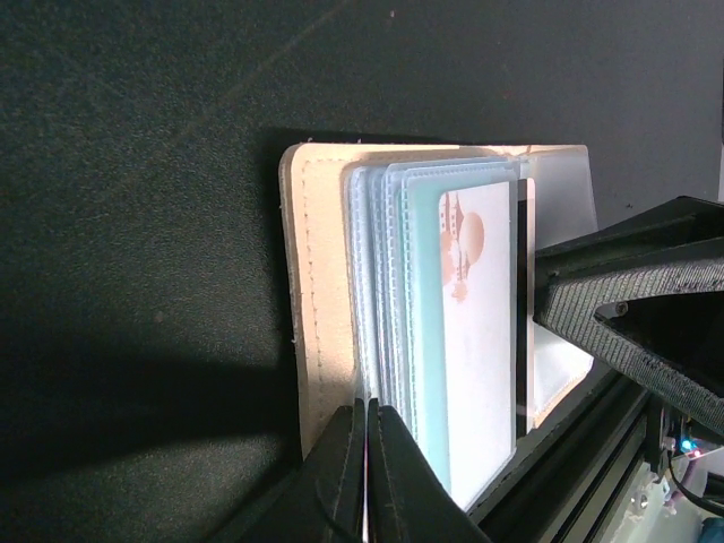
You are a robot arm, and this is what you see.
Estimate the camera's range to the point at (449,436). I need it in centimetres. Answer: 11.2cm.
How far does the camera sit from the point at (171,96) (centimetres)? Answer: 6.8cm.
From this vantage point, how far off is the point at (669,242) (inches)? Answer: 5.9in.
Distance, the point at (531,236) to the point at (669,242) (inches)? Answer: 2.2in.
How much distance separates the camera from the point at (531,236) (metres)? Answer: 0.135m.
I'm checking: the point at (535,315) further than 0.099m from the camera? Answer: Yes.
